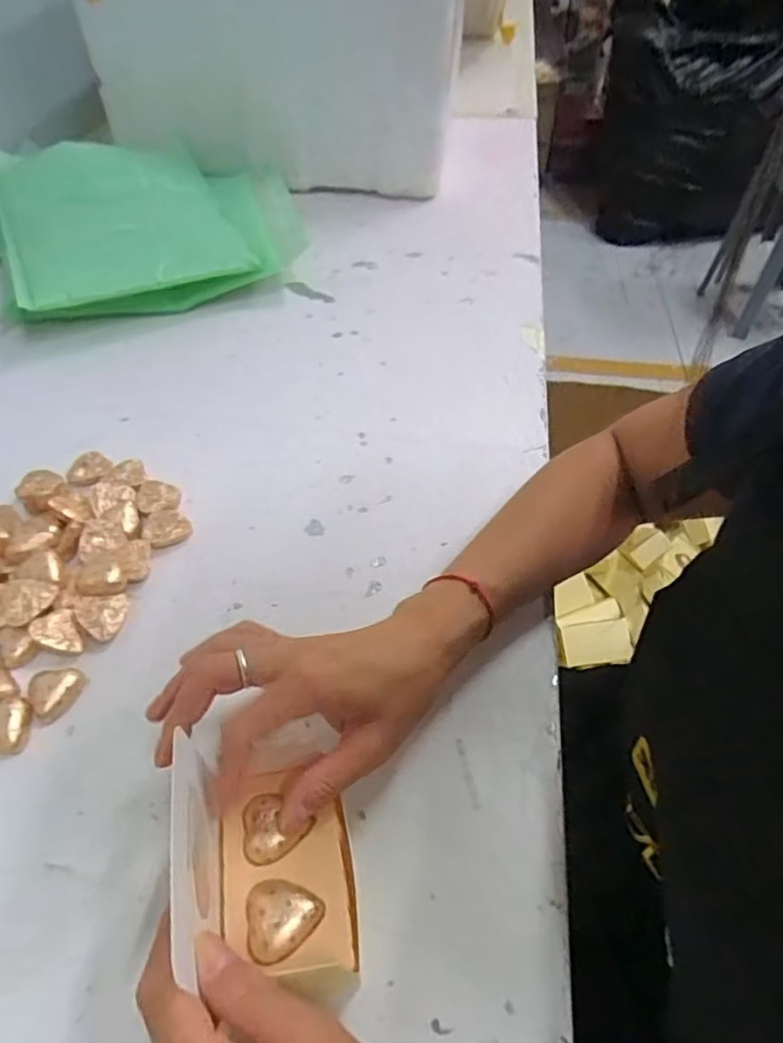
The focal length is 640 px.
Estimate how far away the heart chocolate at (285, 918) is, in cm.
28.9
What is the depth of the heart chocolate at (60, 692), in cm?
39.0
